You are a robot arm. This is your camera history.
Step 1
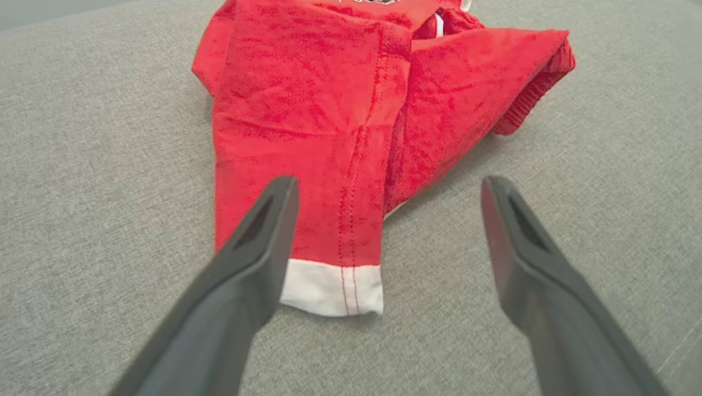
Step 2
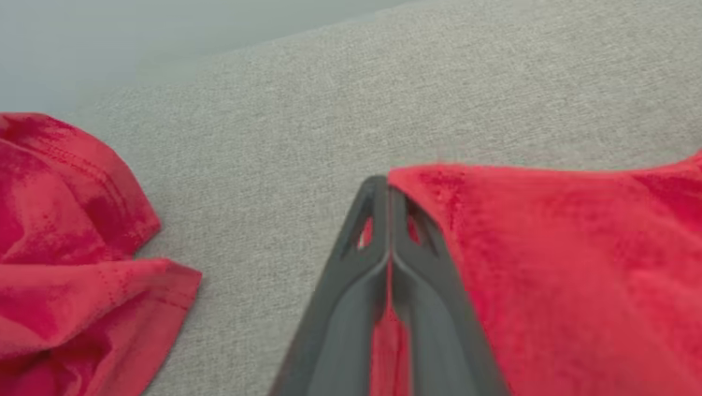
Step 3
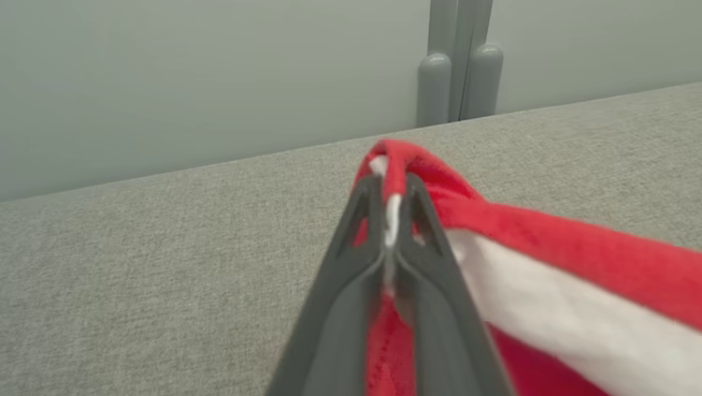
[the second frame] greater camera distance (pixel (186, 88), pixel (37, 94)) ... pixel (37, 94)
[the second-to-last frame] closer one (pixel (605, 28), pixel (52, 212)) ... pixel (52, 212)
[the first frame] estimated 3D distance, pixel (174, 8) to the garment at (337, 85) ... 0.251 metres
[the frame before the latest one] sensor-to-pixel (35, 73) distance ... 0.643 metres
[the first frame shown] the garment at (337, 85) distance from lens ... 0.225 metres
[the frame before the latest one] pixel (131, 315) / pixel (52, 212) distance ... 0.052 metres
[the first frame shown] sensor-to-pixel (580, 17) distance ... 0.415 metres
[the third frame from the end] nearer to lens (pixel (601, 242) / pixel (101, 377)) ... pixel (101, 377)
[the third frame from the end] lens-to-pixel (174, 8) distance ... 0.395 metres
